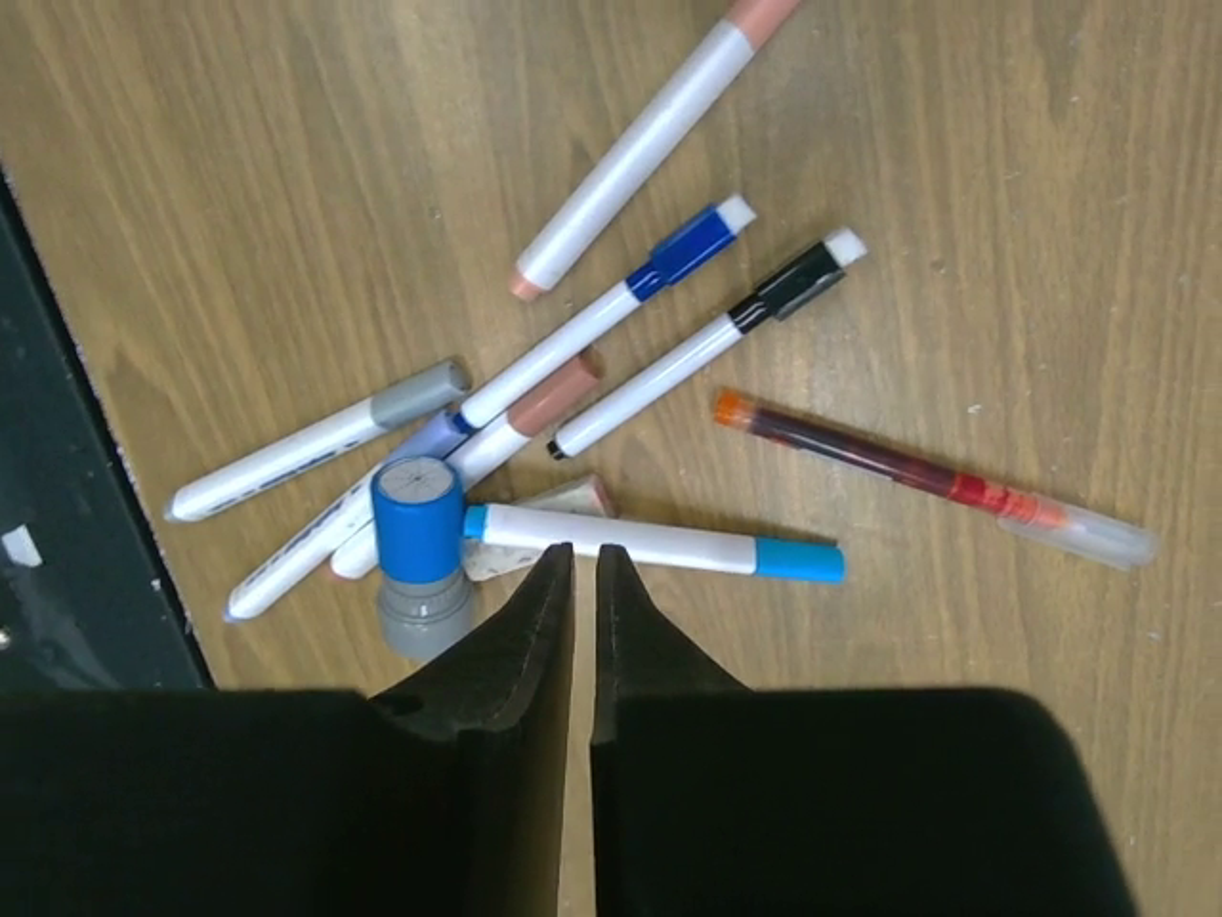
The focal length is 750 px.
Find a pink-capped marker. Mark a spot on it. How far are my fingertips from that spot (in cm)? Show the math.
Where the fingertips would meet: at (585, 561), depth ≈ 14.9 cm
Pink-capped marker: at (728, 48), depth ≈ 19.3 cm
Forward = object depth - fingertip depth = 19.3 - 14.9 = 4.4 cm
Right of the fingertips ≈ 3.5 cm
Down from the fingertips ≈ -12.7 cm
Total distance = sqrt(forward^2 + right^2 + down^2) = sqrt(4.4^2 + 3.5^2 + (-12.7)^2) = 13.9 cm
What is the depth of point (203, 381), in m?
0.255
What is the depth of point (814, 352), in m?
0.228
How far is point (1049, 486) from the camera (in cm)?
23.5
